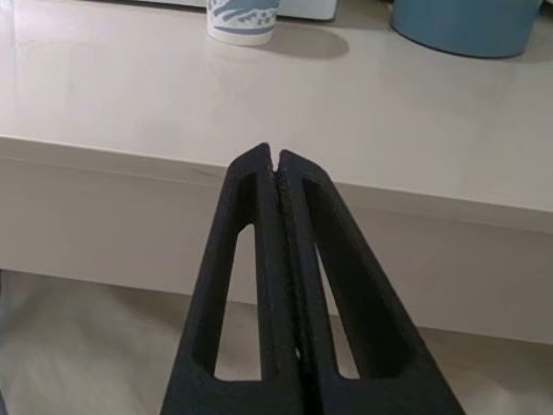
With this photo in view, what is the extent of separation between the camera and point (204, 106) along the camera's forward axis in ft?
1.437

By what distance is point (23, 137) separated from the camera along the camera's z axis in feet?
1.231

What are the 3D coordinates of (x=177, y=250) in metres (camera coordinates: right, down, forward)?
(-0.062, 0.026, 0.416)

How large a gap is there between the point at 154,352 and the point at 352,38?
1.154 feet

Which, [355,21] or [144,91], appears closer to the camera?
[144,91]

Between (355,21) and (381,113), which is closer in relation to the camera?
(381,113)

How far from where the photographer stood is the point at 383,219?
1.304 feet

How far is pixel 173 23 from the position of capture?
0.554 metres

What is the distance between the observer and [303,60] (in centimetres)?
52.1

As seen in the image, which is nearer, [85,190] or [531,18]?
[85,190]

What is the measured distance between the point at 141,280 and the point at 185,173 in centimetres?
9.0

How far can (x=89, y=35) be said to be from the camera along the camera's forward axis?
51.0 cm

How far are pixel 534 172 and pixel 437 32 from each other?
19.3 cm

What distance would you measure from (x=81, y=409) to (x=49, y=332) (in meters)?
0.082

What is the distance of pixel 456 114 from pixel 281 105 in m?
0.121

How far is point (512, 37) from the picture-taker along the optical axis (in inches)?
22.68

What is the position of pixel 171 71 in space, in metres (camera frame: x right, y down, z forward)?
(-0.074, -0.096, 0.474)

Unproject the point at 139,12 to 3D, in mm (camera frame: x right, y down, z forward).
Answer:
(-116, -163, 562)

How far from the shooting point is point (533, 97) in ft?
1.708

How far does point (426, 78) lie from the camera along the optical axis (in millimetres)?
525

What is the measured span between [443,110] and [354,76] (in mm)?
70
